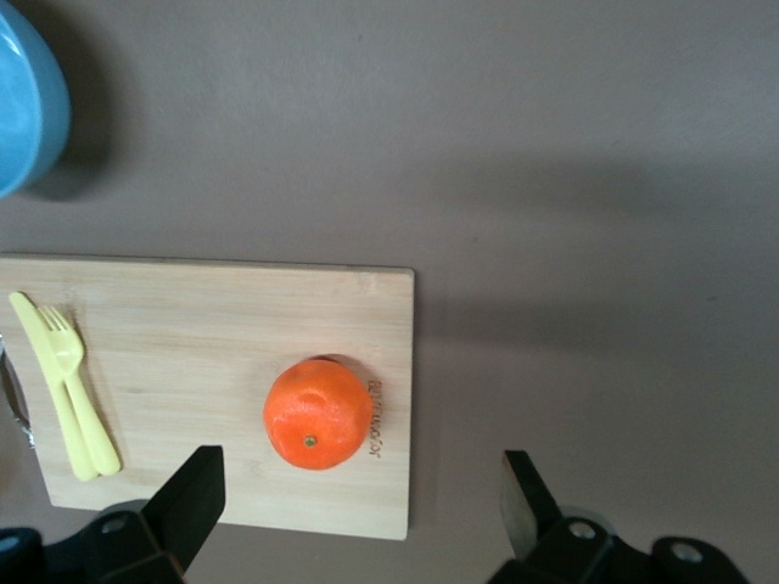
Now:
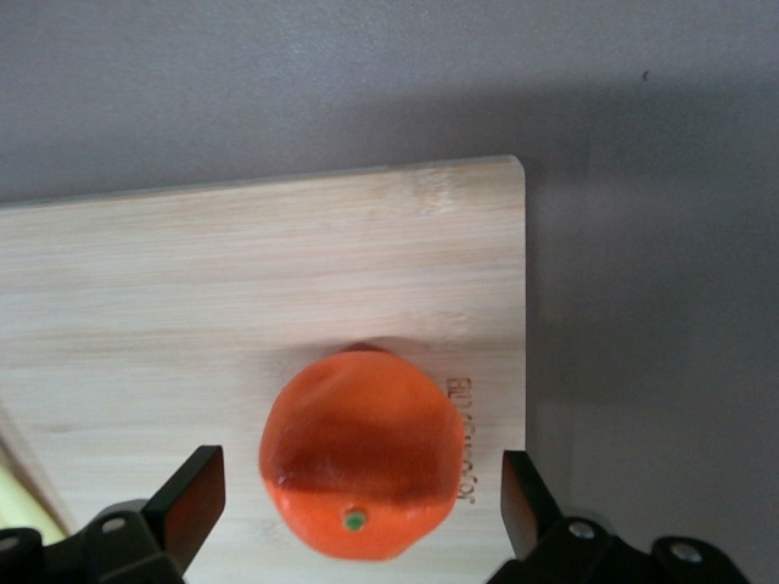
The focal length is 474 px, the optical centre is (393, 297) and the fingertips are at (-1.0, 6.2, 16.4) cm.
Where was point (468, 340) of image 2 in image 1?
[380, 360]
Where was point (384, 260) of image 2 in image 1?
[340, 314]
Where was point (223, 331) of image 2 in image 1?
[247, 342]
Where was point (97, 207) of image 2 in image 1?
[190, 268]
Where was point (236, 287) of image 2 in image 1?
[259, 319]
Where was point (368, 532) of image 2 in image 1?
[316, 448]
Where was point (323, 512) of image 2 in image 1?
[294, 436]
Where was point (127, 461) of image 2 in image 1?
[173, 415]
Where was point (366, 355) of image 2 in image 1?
[325, 363]
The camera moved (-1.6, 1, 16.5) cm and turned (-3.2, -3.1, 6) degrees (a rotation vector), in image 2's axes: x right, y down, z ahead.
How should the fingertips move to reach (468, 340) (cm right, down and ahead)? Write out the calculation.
Match in image 1: (380, 360)
Lens distortion: small
Corrected for the turn = (380, 360) rotated by (3.2, 3.1, -6) degrees = (411, 333)
Disparity in x = 411 − 468 = -57 px
Pixels from centre = 411 − 393 = 18 px
Depth = (focal length × move right − pixels from centre × move ahead) / disparity = (474 × (-1.6) − 18 × 16.5) / (-57) = (-758.4 − 297) / (-57) = -1055.4 / (-57) = 18.5 cm
Right of the camera = (x − centre x) × depth / focal length = (468 − 393) × 18.5 / 474 = 2.9 cm
Down from the camera = (y − centre y) × depth / focal length = (340 − 297) × 18.5 / 474 = 1.7 cm
From the fingertips = (right, down, depth) − fingertips = (2.9, 1.7, 18.5) − (-1.0, 6.2, 16.4) = (3.9, -4.5, 2.1) cm
Would the fingertips close on that exact spot? no
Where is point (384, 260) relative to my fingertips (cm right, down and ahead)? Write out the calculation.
Match in image 1: (340, 314)
Lens distortion: small
Corrected for the turn = (340, 314) rotated by (3.2, 3.1, -6) degrees = (366, 292)
Disparity in y = 292 − 260 = 32 px
Pixels from centre = 292 − 297 = -5 px
Depth = (focal length × move down − pixels from centre × move ahead) / disparity = (474 × 1 − (-5) × 16.5) / 32 = (474 − (-82.5)) / 32 = 556.5 / 32 = 17.4 cm
Right of the camera = (x − centre x) × depth / focal length = (384 − 393) × 17.4 / 474 = -0.3 cm
Down from the camera = (y − centre y) × depth / focal length = (260 − 297) × 17.4 / 474 = -1.4 cm
From the fingertips = (right, down, depth) − fingertips = (-0.3, -1.4, 17.4) − (-1.0, 6.2, 16.4) = (0.7, -7.6, 1.0) cm
Would the fingertips close on that exact spot? no
